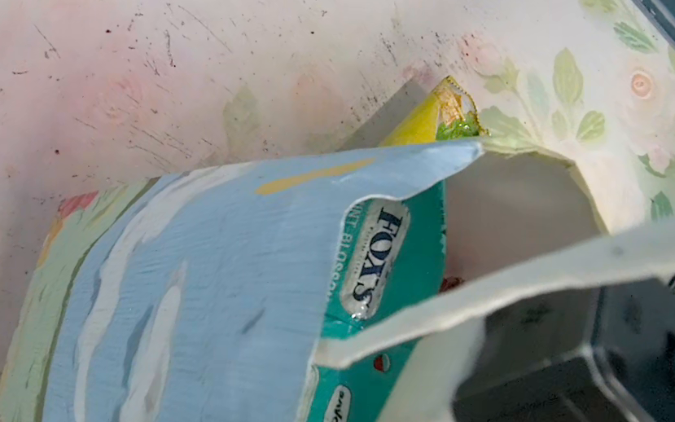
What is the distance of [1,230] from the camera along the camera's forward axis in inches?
12.84

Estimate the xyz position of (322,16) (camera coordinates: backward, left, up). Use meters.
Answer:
(-0.446, 0.016, 0.144)

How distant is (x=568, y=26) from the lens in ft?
1.774

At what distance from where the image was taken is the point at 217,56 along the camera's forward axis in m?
0.406

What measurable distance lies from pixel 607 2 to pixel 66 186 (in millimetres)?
507

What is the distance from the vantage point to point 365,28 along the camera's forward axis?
45.8 centimetres

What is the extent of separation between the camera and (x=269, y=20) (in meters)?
0.428

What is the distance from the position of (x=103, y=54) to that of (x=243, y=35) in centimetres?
10.6

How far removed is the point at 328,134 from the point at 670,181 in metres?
0.328

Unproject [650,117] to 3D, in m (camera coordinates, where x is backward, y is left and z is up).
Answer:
(-0.555, -0.276, 0.077)

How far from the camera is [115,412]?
0.116m

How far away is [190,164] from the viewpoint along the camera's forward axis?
1.254ft

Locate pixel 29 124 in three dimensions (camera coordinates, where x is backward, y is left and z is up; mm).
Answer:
(-346, 212, 55)

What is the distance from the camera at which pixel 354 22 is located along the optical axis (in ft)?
1.496

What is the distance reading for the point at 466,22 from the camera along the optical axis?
0.498 m

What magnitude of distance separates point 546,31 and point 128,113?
0.375 m

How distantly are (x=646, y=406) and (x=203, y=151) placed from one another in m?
0.339
